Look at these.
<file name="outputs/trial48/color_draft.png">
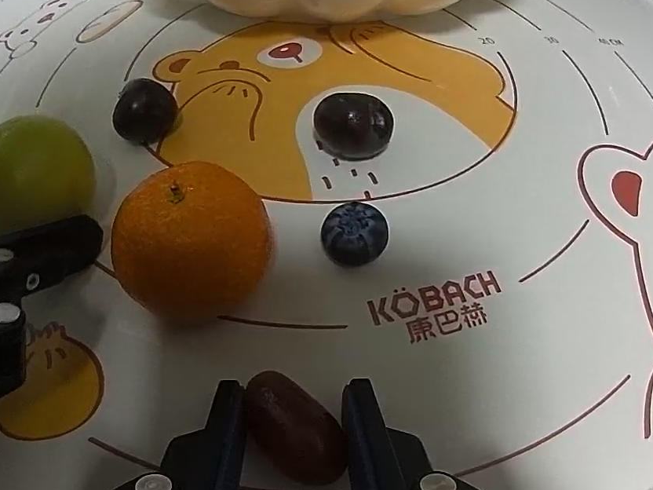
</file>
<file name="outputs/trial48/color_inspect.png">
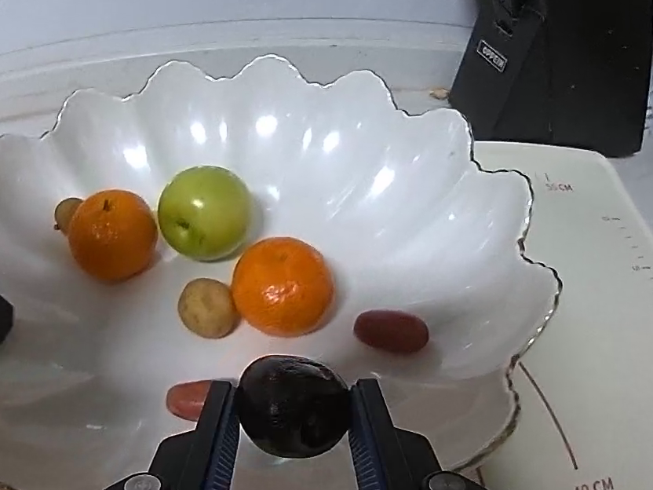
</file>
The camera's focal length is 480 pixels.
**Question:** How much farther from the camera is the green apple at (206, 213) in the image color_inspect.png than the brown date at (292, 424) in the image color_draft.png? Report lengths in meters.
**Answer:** 0.117 m

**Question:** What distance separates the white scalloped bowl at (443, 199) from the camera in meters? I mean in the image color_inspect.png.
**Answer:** approximately 0.242 m

